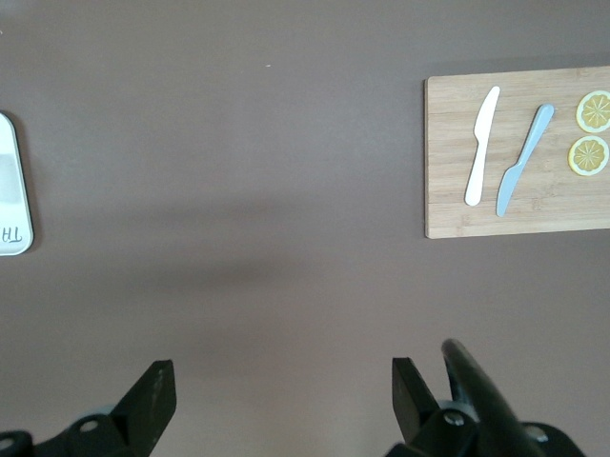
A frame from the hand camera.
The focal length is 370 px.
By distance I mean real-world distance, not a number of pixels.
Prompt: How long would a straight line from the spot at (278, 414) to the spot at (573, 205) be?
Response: approx. 58.2 cm

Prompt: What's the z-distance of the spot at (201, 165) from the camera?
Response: approx. 55.6 cm

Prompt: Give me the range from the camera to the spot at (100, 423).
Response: approx. 10.5 cm

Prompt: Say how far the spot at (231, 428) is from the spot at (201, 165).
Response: approx. 45.2 cm

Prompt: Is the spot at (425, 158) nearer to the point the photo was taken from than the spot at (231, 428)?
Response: yes

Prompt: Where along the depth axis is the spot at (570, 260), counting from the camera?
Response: approx. 58.1 cm

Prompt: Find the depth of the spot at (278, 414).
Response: approx. 63.2 cm

